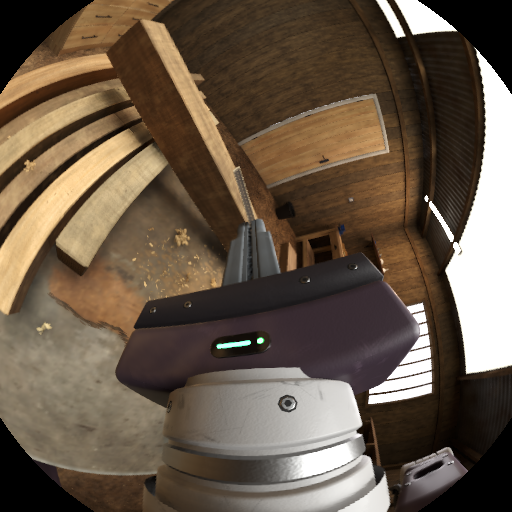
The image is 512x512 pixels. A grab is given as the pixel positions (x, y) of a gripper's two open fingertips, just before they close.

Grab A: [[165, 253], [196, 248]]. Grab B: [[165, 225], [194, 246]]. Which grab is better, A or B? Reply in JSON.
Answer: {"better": "B", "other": "slips"}

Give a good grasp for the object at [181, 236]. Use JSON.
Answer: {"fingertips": [[173, 224], [185, 251]]}

